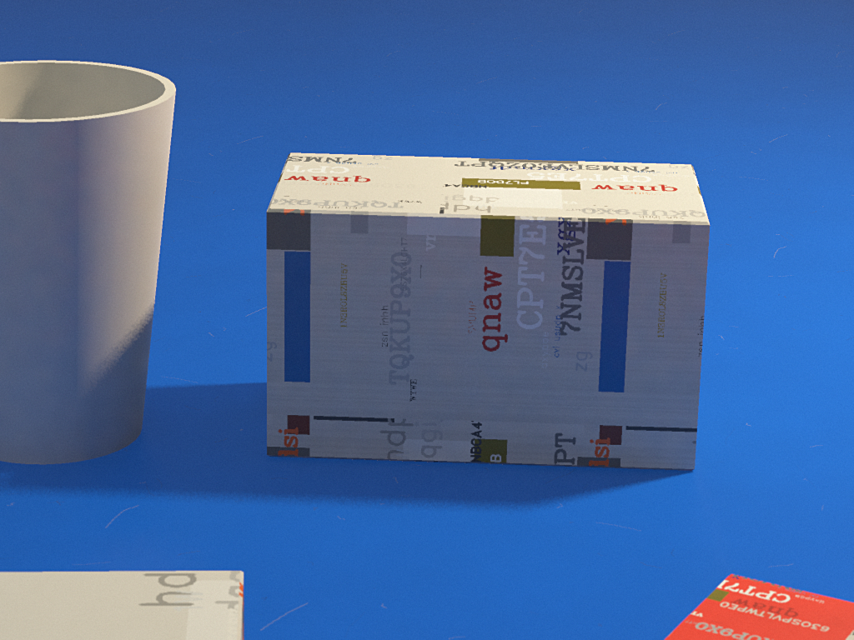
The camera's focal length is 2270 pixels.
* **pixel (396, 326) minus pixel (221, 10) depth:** -26.2 inches
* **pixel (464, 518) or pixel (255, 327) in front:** pixel (464, 518)
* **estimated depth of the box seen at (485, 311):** 25.8 inches
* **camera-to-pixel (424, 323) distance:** 25.8 inches
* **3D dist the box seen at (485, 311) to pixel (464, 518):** 2.5 inches
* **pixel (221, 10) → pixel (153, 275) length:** 26.6 inches
